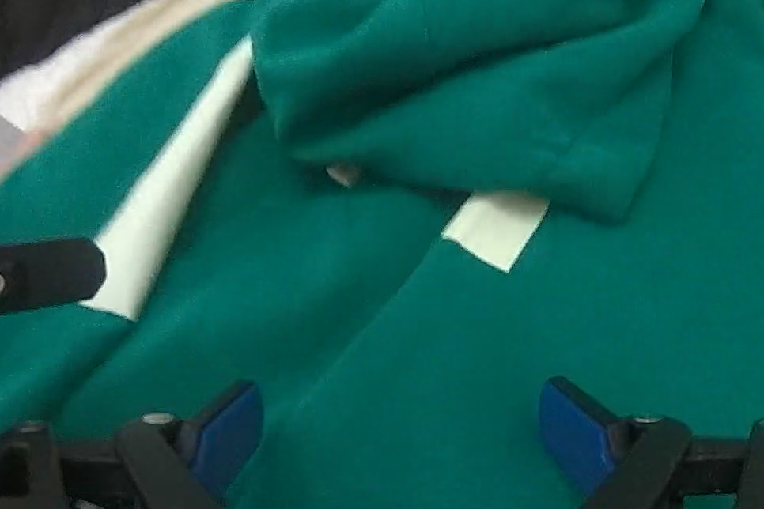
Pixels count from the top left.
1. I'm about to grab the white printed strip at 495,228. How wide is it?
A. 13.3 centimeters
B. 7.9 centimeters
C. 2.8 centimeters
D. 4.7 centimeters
C
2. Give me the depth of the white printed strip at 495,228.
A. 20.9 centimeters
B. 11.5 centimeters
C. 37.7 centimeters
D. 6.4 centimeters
A
